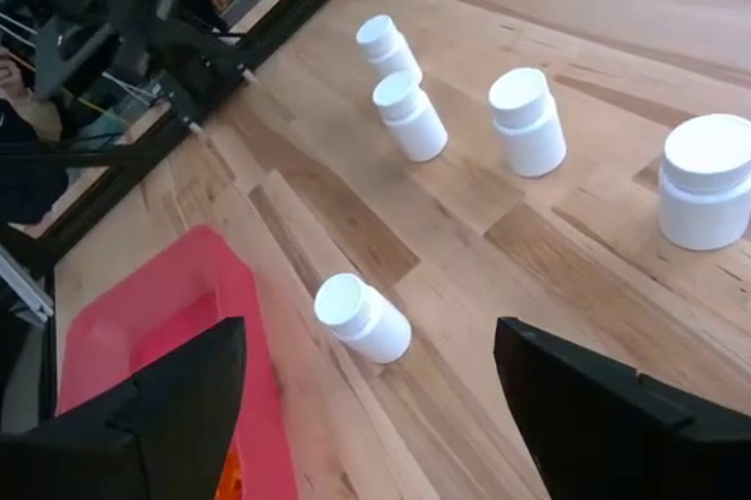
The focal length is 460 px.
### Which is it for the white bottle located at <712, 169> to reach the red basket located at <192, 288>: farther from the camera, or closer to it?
Farther.

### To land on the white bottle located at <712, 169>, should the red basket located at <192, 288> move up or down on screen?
Up.

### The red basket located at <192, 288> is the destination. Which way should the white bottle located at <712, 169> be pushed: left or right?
Left.

